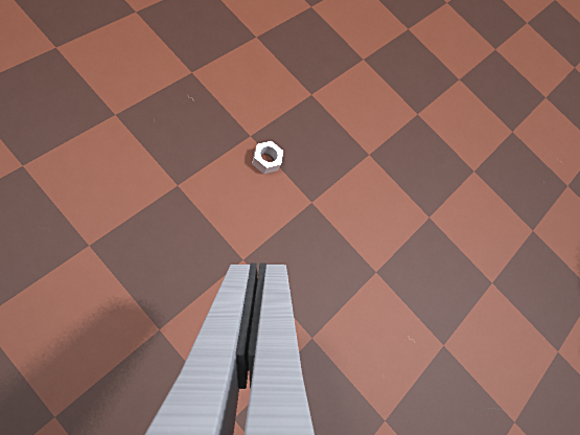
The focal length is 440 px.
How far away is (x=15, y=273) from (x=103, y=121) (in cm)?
7.5

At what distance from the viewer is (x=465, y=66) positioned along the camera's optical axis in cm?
27.5

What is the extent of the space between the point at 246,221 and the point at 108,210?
0.059m

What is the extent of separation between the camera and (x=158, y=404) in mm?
164

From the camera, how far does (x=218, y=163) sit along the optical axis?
20.6cm

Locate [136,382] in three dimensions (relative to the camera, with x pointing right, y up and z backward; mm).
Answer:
(-57, -61, -165)

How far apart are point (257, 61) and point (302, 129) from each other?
45 millimetres

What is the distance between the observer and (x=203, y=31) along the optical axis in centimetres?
23.2

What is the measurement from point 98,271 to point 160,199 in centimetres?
3.9

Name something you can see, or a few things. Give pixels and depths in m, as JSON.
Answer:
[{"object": "nut", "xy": [271, 151], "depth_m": 0.212}]

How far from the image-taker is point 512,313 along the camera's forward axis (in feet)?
0.720

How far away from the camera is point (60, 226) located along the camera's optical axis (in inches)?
6.98

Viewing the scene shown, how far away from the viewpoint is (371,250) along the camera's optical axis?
0.211 m

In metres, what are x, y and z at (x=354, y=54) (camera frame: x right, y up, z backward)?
(0.037, 0.094, -0.254)

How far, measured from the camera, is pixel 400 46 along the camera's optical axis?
0.267 m
